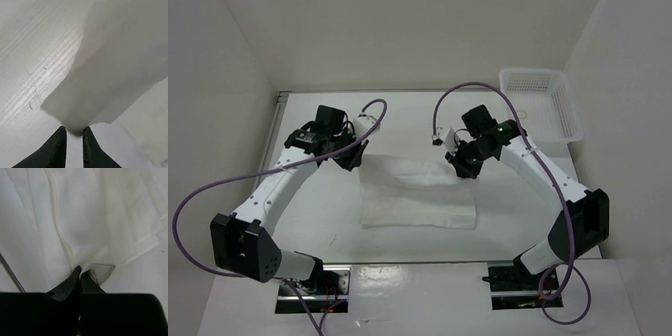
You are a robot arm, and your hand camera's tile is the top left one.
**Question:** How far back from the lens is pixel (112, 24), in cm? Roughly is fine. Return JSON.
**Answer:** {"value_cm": 29}

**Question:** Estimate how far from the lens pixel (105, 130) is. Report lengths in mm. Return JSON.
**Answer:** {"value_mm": 314}

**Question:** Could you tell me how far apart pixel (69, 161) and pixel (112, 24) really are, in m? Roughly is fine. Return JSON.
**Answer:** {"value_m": 0.17}

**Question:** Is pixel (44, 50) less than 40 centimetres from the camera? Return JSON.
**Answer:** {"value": true}

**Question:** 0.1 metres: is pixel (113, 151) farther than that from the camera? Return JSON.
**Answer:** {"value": true}

